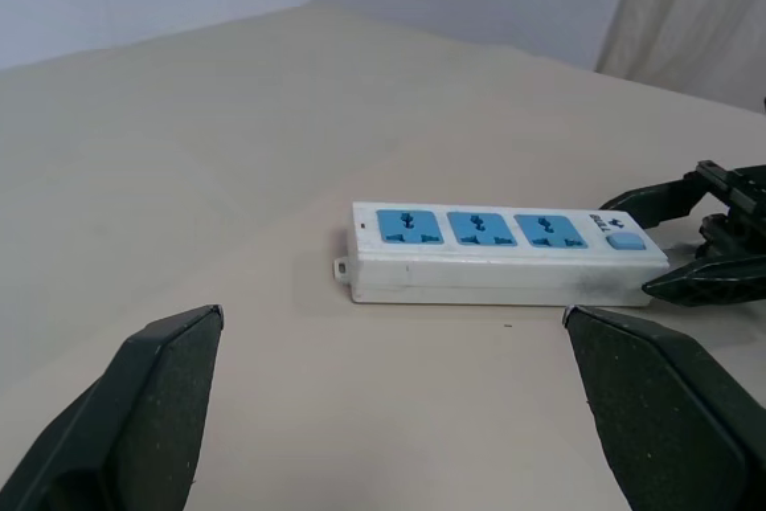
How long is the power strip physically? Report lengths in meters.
about 0.175 m
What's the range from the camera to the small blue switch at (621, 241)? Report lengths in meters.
about 0.288 m
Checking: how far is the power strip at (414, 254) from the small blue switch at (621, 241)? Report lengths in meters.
about 0.120 m
